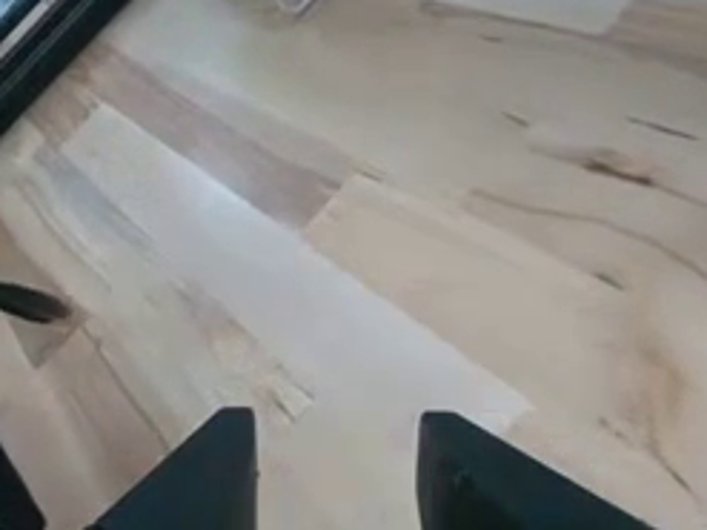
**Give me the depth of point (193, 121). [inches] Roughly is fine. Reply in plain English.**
From the lens, point (193, 121) is about 20 inches away.

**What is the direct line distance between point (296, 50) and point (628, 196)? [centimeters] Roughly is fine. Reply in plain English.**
The real-world distance between point (296, 50) and point (628, 196) is approximately 24 centimeters.

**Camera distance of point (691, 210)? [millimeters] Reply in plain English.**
From where the picture was taken, point (691, 210) is about 299 millimeters away.

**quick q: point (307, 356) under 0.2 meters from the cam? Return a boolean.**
false

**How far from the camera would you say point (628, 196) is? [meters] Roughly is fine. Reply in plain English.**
Point (628, 196) is at a depth of 0.32 meters.

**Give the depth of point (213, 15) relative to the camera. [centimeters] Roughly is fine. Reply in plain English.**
From where the picture was taken, point (213, 15) is about 59 centimeters away.

